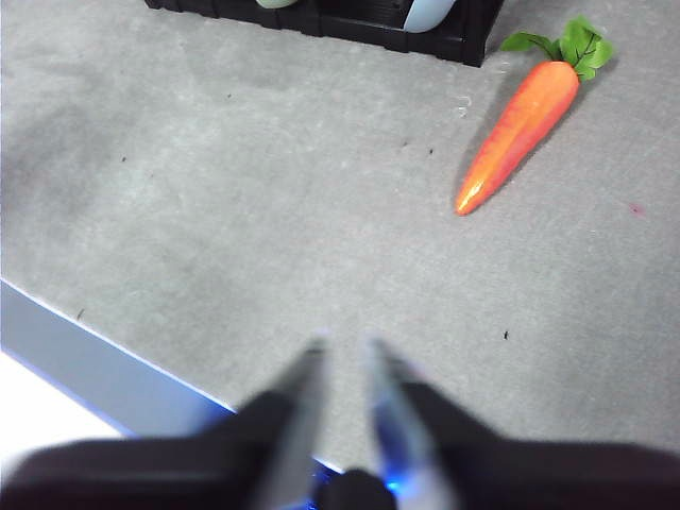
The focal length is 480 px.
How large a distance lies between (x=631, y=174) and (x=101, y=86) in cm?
52.4

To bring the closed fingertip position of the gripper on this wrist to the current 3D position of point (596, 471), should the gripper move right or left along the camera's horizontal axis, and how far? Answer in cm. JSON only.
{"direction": "right", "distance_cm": 2.8}

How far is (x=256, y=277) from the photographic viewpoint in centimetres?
39.2

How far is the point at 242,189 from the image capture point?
1.407 feet

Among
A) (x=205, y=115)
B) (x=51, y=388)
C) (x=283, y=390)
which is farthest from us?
(x=205, y=115)

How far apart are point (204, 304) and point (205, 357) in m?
0.044

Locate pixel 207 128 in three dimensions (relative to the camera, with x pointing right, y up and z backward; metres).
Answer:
(-0.137, 0.122, -0.468)

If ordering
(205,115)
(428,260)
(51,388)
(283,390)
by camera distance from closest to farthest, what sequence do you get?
1. (283,390)
2. (428,260)
3. (51,388)
4. (205,115)

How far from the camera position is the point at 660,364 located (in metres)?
0.308

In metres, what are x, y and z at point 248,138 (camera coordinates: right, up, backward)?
(-0.094, 0.108, -0.452)

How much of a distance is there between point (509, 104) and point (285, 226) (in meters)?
0.204

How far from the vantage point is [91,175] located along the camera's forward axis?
18.62 inches

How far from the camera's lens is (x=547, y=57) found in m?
0.421

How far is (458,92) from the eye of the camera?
1.397ft

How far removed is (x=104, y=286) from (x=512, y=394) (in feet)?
1.119

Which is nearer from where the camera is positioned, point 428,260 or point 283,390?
point 283,390

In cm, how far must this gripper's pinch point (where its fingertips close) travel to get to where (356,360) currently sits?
22.2

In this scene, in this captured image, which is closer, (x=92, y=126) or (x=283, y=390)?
(x=283, y=390)

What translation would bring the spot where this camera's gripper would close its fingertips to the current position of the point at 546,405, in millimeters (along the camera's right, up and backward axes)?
(128, -73, -178)

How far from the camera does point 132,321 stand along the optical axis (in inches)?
15.67

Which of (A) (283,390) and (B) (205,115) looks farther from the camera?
(B) (205,115)

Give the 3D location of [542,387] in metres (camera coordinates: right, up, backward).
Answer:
(0.128, -0.088, -0.317)

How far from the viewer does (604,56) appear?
380 millimetres

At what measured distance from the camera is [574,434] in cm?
30.2

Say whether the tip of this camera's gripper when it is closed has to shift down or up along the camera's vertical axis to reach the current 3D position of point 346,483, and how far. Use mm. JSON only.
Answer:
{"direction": "down", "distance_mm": 67}

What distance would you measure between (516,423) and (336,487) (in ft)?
0.536

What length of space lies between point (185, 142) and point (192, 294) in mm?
160
